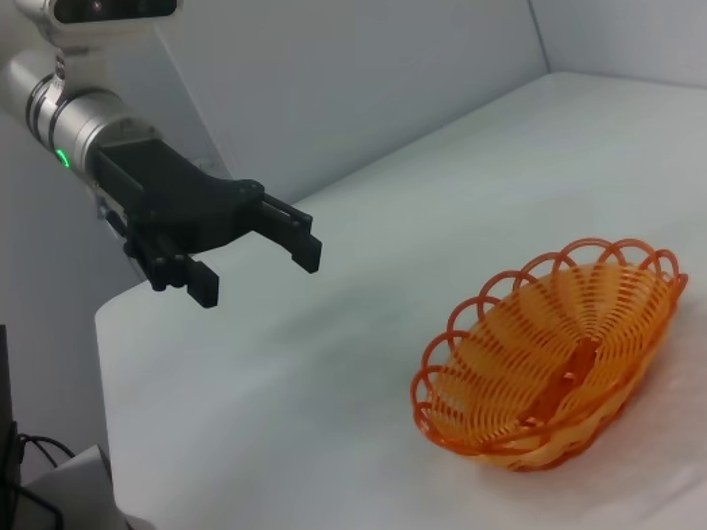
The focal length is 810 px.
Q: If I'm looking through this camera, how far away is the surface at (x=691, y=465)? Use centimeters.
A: 37.4 centimeters
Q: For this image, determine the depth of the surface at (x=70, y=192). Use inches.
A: 45.3 inches
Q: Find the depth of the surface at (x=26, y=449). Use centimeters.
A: 121.3 centimeters
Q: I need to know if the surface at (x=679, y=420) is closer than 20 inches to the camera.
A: yes
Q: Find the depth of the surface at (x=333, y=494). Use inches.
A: 18.1 inches
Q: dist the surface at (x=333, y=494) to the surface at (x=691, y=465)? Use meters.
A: 0.190 meters
